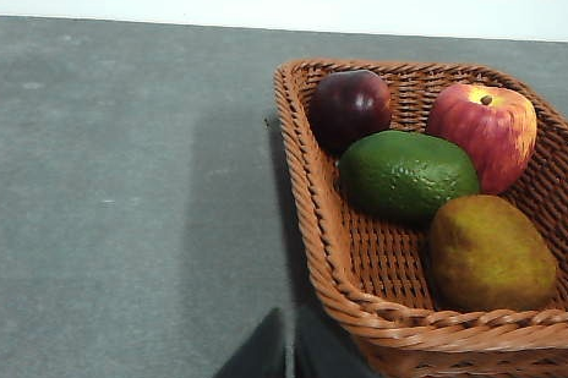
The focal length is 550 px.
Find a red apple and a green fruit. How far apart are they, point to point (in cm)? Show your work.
Red apple: at (482, 129), depth ~ 34.9 cm
Green fruit: at (407, 175), depth ~ 32.4 cm
Difference in the image plane ~ 6.0 cm
Depth difference = 34.9 - 32.4 = 2.5 cm
Total distance = sqrt(difference in the image plane**2 + depth difference**2) = sqrt(6.0**2 + 2.5**2) = 6.5 cm
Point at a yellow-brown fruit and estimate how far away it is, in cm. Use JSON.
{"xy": [490, 253], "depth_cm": 27.0}
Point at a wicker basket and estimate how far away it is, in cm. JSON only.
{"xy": [465, 327], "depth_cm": 22.3}
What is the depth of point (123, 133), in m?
0.45
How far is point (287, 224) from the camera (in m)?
0.36
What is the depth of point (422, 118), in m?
0.46
